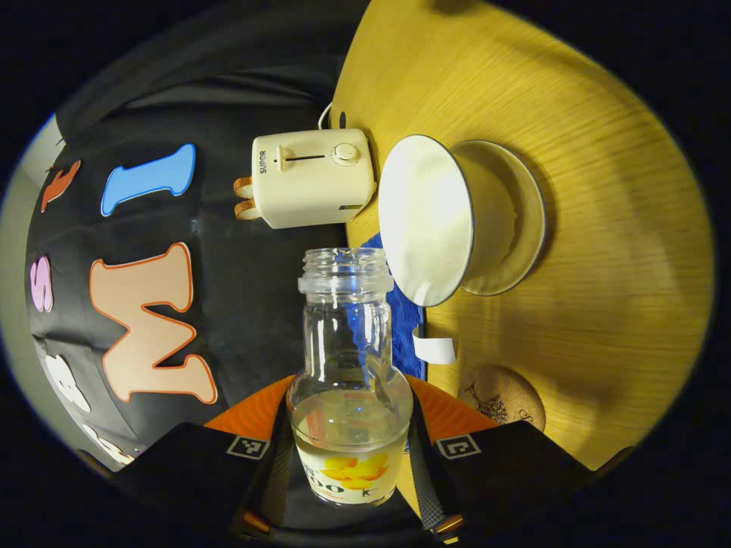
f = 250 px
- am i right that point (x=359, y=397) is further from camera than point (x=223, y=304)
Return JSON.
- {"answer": false}
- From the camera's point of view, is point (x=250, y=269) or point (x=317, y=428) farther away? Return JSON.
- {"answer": "point (x=250, y=269)"}
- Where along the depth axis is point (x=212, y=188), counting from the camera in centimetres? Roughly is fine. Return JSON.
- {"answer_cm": 42}
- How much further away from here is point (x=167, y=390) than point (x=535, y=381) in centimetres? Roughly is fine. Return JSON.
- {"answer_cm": 22}
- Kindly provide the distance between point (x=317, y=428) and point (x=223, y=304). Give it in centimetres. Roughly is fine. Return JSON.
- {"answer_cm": 42}
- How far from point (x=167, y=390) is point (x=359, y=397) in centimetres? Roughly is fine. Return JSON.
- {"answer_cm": 53}
